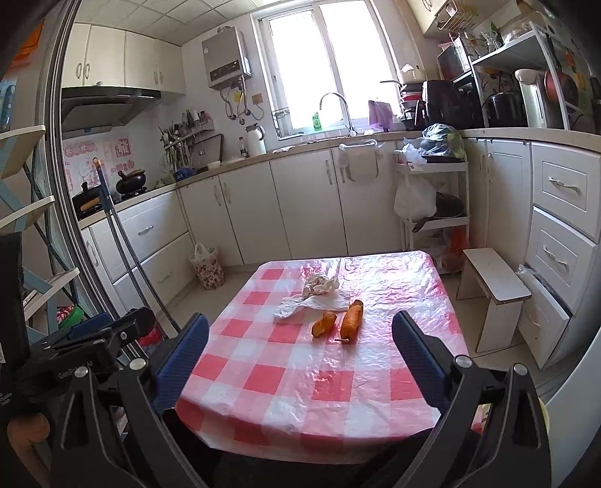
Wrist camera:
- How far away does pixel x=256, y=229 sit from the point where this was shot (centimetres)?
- roughly 149.2 cm
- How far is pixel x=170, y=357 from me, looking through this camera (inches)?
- roughly 2.9 in
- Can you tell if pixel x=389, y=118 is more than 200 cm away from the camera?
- nope
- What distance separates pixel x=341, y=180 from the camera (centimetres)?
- roughly 123.5 cm
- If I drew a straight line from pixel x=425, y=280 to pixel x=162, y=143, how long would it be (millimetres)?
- roughly 2270 mm
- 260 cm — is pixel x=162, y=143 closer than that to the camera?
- yep
